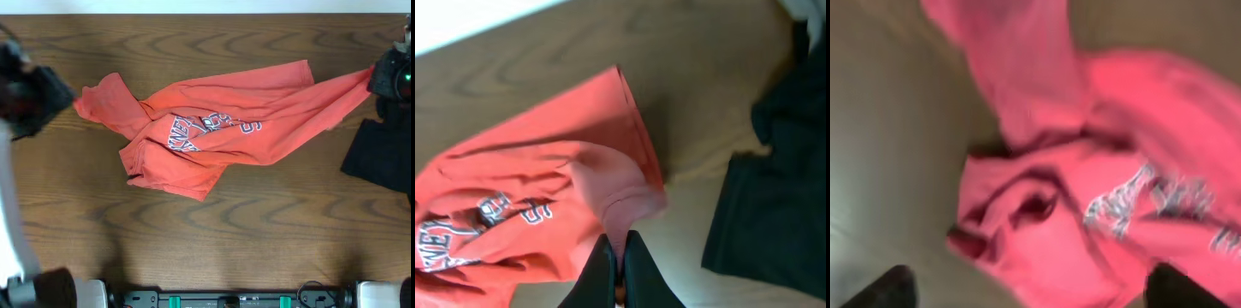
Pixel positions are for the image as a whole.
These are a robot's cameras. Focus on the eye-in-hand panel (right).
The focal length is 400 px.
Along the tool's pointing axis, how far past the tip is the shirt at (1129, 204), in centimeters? approx. 26.6 centimeters
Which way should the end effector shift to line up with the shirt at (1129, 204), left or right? right
